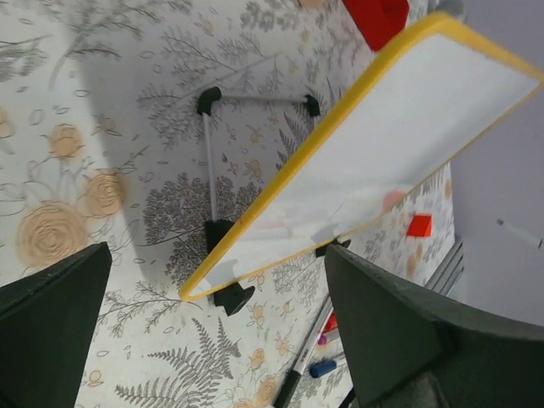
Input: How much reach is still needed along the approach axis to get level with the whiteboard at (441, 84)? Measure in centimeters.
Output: 7.5
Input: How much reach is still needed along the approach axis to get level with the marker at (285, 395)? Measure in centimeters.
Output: 1.2
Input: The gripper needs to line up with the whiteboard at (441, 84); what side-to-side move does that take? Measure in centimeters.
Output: 10.6 right
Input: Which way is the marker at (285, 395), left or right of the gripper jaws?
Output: right
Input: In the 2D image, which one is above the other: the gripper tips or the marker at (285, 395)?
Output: the gripper tips
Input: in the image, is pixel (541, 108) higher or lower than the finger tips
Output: higher
